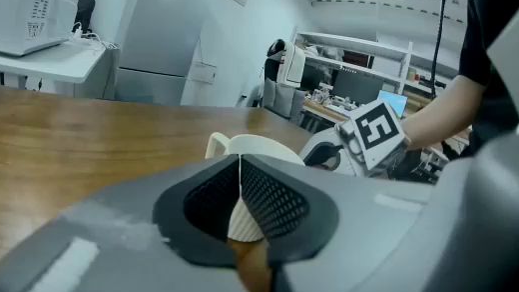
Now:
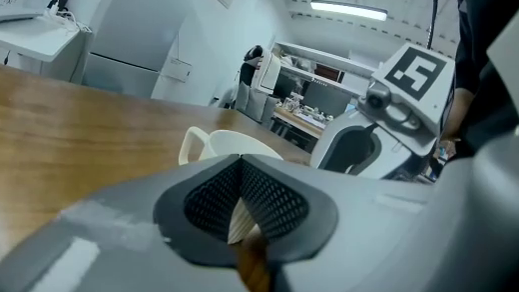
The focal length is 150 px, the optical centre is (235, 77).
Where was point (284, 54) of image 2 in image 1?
[309, 44]
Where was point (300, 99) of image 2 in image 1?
[330, 89]
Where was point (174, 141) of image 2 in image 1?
[202, 145]
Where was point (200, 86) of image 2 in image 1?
[226, 86]
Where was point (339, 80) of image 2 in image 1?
[369, 65]
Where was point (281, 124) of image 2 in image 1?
[312, 117]
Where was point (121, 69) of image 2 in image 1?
[149, 79]
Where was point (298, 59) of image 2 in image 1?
[324, 47]
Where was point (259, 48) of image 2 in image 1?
[280, 42]
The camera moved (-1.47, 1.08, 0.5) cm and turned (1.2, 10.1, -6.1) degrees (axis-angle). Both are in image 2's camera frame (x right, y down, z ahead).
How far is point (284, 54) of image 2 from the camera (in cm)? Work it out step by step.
Match in image 1: (309, 44)
Lens distortion: small
Corrected for the turn = (309, 44) rotated by (-1.2, -10.1, 6.1) degrees = (281, 56)
Disparity in x = 281 - 284 = -3 px, too small to triangulate
Depth by eye ≈ 311.6 cm
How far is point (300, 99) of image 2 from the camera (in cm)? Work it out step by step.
Match in image 1: (330, 89)
Lens distortion: too large to triangulate
Depth by eye ≈ 204.8 cm
